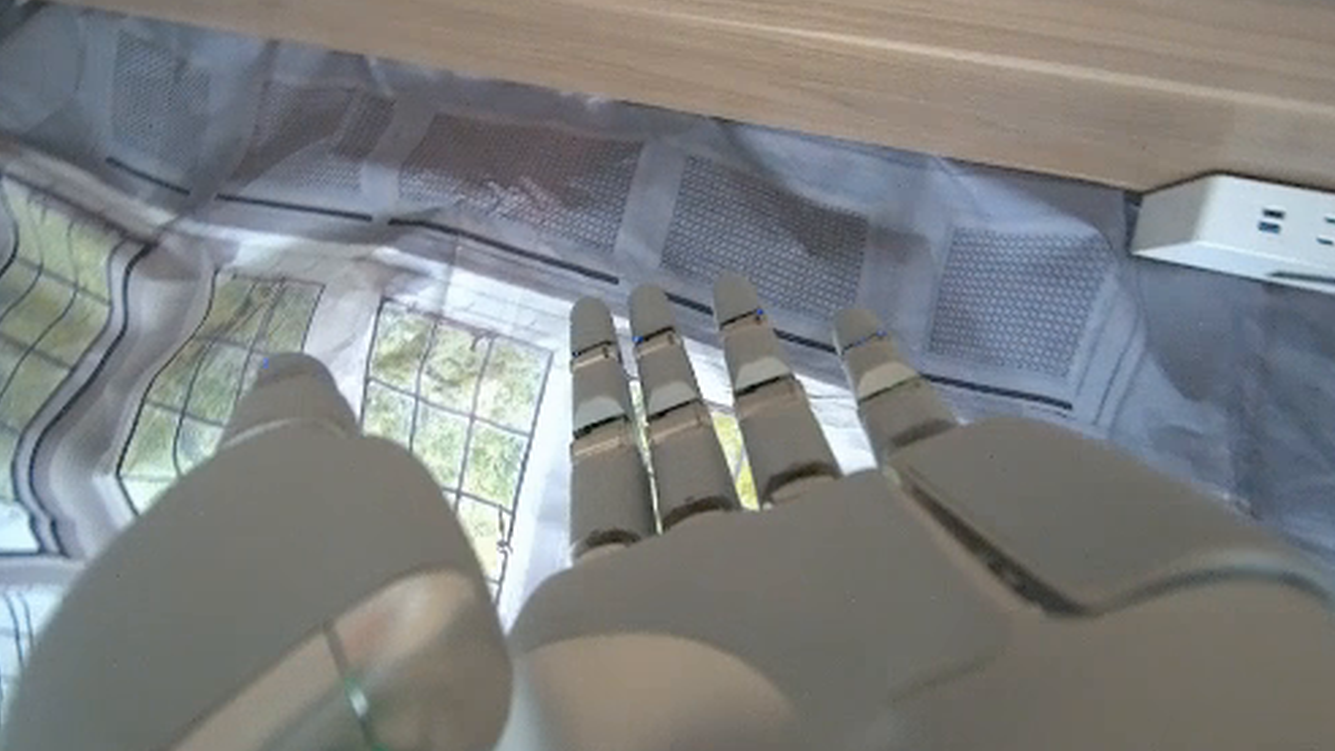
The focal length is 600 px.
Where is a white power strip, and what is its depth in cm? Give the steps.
Pixel: (1287, 237)
Endpoints: (1283, 282), (1299, 188)
Span in pixels = √((1299 − 1283)² + (282 − 188)²) = 95 px
Actual span ≈ 6.6 cm
Distance from the camera = focal length × actual span / span in pixels = 600 × 6.6 / 95 = 41.7 cm
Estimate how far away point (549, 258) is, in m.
0.505
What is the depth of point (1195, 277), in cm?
46.3
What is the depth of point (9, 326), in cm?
61.9
